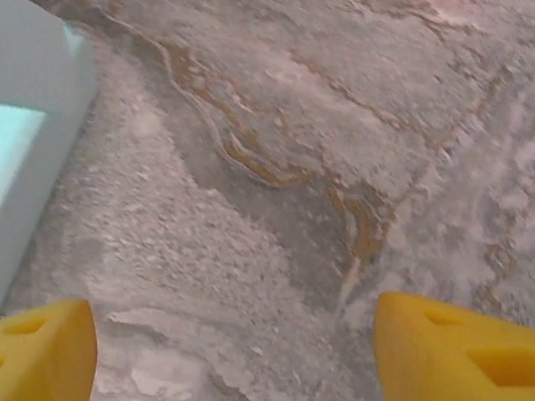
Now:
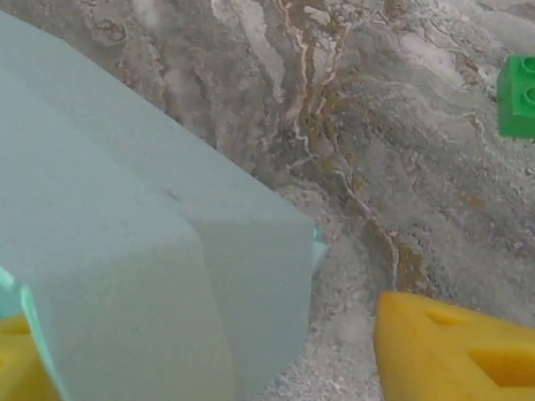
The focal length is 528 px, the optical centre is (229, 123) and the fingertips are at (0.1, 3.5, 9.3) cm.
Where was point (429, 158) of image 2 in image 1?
out of view
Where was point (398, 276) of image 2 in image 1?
[172, 70]
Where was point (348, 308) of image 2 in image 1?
[136, 111]
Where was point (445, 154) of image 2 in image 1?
out of view
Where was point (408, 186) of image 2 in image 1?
out of view
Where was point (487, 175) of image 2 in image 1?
out of view
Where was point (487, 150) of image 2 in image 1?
out of view
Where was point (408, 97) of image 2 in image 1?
out of view
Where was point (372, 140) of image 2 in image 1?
out of view
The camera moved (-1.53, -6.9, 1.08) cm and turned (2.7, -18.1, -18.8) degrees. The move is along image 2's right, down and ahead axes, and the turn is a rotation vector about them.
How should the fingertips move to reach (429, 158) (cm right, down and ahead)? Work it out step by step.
Match in image 1: out of view, so can't triangulate
Depth by eye ≈ 23.4 cm
Right of the camera = (x − centre x) × depth / focal length = (429 − 229) × 23.4 / 528 = 8.9 cm
Down from the camera = (y − centre y) × depth / focal length = (158 − 123) × 23.4 / 528 = 1.6 cm
Offset = (right, down, depth) − fingertips = (8.9, 1.6, 23.4) − (0.1, 3.5, 9.3) = (8.8, -1.9, 14.1) cm
Between the fingers? no
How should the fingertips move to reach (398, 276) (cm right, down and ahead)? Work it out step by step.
Match in image 1: (172, 70)
Lens distortion: small
With the camera's turn undone = (172, 70) rotated by (-2.7, 18.1, 18.8) degrees = (354, 106)
Parallax in y = 106 − 276 = -170 px
Pixels from centre = 106 − 123 = -17 px
Depth = (focal length × move down − pixels from centre × move ahead) / parallax = (528 × (-6.9) − (-17) × 1.08) / (-170) = (-3643.2 − (-18.36)) / (-170) = -3624.84 / (-170) = 21.3 cm
Right of the camera = (x − centre x) × depth / focal length = (398 − 229) × 21.3 / 528 = 6.8 cm
Down from the camera = (y − centre y) × depth / focal length = (276 − 123) × 21.3 / 528 = 6.2 cm
Offset = (right, down, depth) − fingertips = (6.8, 6.2, 21.3) − (0.1, 3.5, 9.3) = (6.7, 2.7, 12.0) cm
Between the fingers? no
